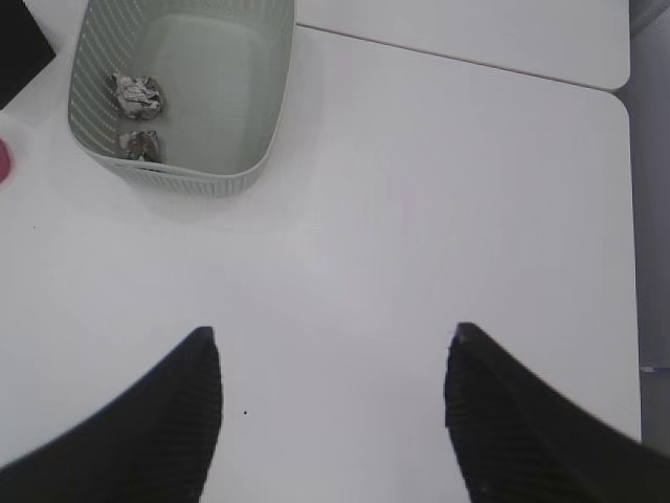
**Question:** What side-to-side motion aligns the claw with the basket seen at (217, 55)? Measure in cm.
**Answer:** 10.2 cm to the left to line up with the basket seen at (217, 55).

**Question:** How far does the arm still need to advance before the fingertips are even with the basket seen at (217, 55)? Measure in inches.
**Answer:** Approx. 16.8 in.

